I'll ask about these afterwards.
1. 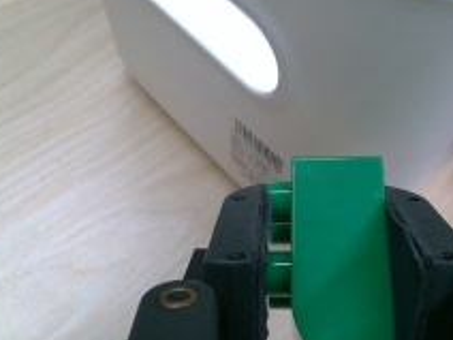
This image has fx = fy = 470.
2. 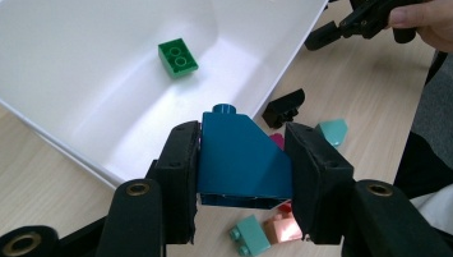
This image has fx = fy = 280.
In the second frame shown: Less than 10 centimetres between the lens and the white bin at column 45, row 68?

no

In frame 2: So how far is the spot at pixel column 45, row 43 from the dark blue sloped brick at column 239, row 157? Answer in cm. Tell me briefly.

roughly 21.2 centimetres

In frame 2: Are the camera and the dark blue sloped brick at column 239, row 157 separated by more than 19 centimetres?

no

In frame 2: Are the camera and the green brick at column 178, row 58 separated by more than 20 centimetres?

yes

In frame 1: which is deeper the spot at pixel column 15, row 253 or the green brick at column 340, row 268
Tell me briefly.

The farther one is the spot at pixel column 15, row 253.

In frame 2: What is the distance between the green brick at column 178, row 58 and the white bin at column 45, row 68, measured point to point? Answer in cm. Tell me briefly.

Around 14.0 centimetres, point to point.

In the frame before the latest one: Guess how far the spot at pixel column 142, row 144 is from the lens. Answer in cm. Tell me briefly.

The spot at pixel column 142, row 144 sits about 24.1 centimetres away.

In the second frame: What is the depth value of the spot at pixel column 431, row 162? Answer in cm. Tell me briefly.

Somewhere near 40.8 centimetres.

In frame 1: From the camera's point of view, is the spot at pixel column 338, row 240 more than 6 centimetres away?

yes

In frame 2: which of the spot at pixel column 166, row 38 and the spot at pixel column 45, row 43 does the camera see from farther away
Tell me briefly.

The spot at pixel column 166, row 38 is farther.

